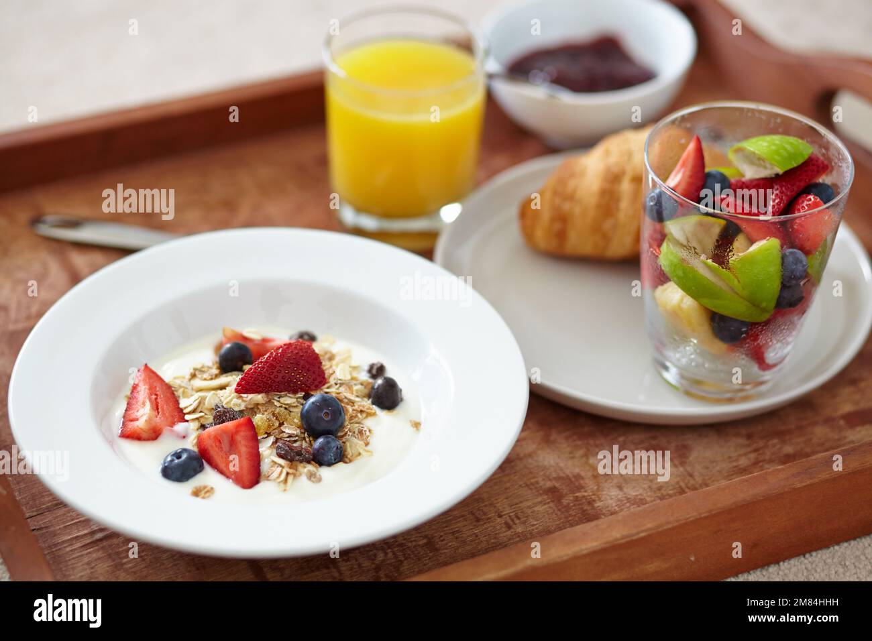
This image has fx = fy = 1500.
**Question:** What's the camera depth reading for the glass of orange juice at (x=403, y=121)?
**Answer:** Its depth is about 70.7 centimetres.

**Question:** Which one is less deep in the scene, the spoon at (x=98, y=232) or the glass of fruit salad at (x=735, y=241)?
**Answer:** the glass of fruit salad

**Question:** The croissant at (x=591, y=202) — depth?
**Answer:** The camera is 70.4 centimetres from the croissant at (x=591, y=202).

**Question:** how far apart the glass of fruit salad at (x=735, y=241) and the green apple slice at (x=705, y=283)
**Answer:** The distance is about 2.1 centimetres.

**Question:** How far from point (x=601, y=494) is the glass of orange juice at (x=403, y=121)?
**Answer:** About 20.8 centimetres.

